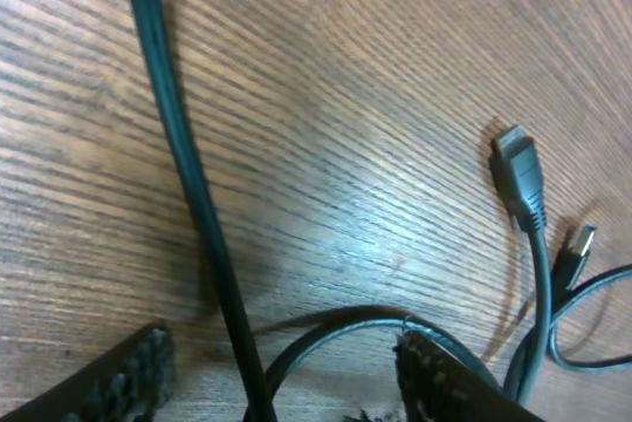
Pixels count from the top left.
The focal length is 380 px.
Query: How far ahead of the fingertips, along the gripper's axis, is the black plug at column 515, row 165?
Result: ~60 mm.
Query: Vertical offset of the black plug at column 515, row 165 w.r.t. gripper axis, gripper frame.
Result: 27 mm up.
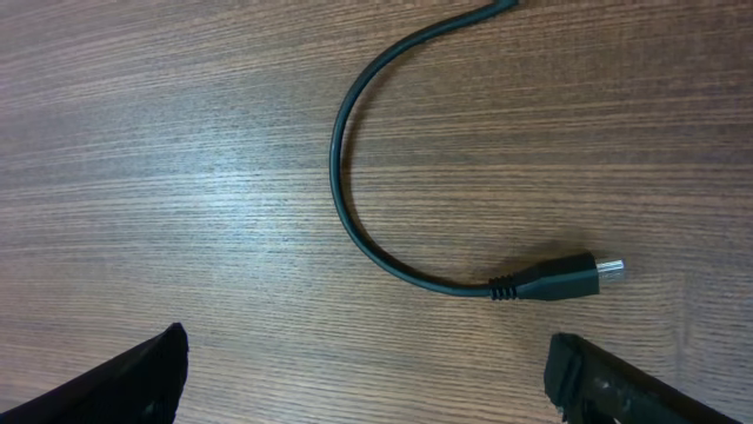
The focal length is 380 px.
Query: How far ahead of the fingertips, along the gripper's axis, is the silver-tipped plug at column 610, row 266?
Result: ~64 mm.
